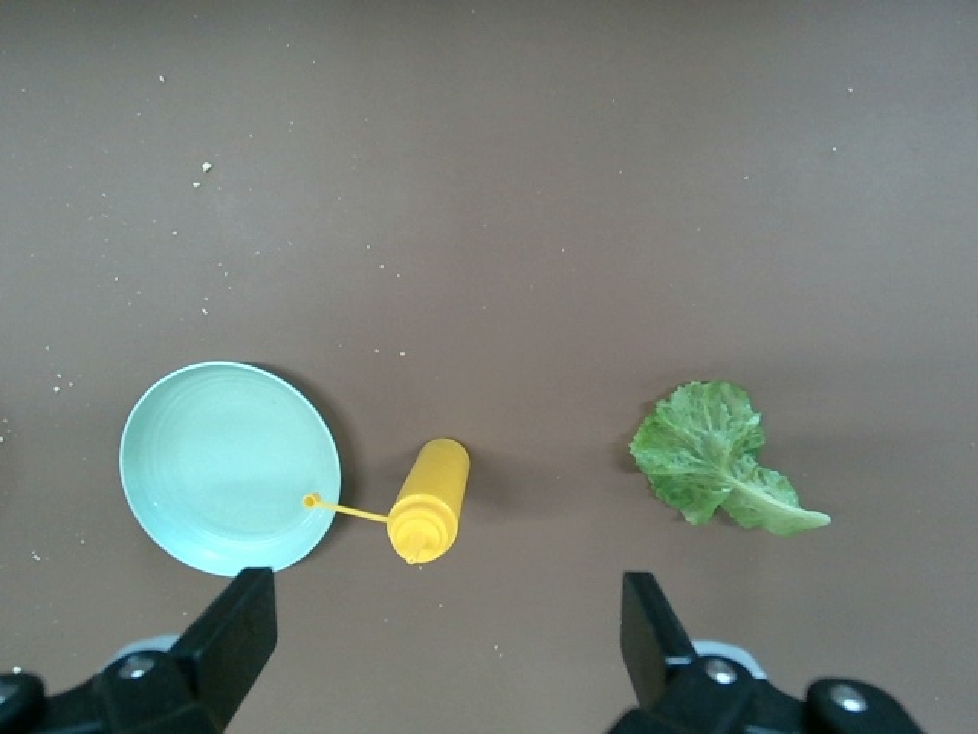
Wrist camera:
Which edge of the photo, left or right, is the lettuce farther from?
Left
Which direction, left or right, would you tug the lettuce to get it farther from the middle of the image?
Right
Is the mint-green plate at (225, 447) more or less of a hazard to an arm working on the left side of the view than to one on the right?
More
